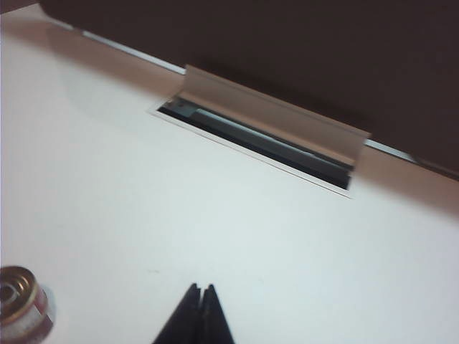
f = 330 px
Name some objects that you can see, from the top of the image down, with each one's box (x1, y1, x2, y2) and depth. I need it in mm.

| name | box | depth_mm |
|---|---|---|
| dark brown panel | [41, 0, 459, 171] | 501 |
| metal can | [0, 267, 52, 344] | 284 |

